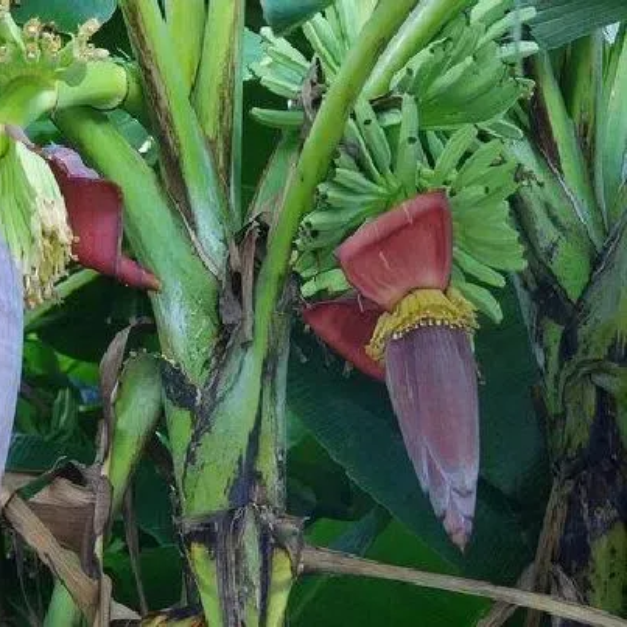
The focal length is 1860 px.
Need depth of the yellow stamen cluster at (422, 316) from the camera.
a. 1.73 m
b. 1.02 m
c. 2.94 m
a. 1.73 m
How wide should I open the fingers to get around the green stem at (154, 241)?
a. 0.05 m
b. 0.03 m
a. 0.05 m
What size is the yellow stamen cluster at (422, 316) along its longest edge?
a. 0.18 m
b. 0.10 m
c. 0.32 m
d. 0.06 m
b. 0.10 m
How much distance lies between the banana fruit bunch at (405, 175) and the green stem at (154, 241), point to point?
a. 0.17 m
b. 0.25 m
b. 0.25 m
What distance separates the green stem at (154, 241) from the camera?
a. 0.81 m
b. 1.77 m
b. 1.77 m
